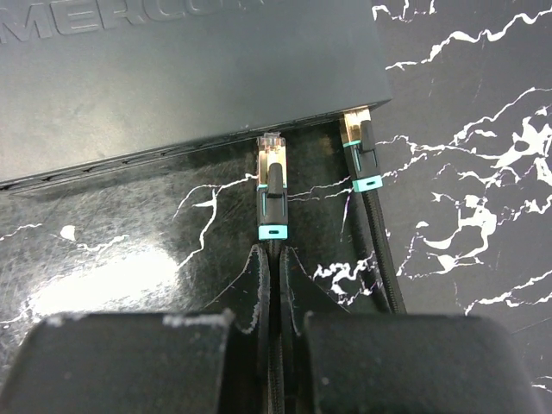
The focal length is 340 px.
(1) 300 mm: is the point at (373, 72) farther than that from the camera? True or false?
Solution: false
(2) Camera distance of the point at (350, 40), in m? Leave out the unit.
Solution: 0.132
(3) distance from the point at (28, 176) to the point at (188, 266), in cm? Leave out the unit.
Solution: 6.8
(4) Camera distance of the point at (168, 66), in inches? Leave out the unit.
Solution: 4.7
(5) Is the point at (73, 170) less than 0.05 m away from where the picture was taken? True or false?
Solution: false
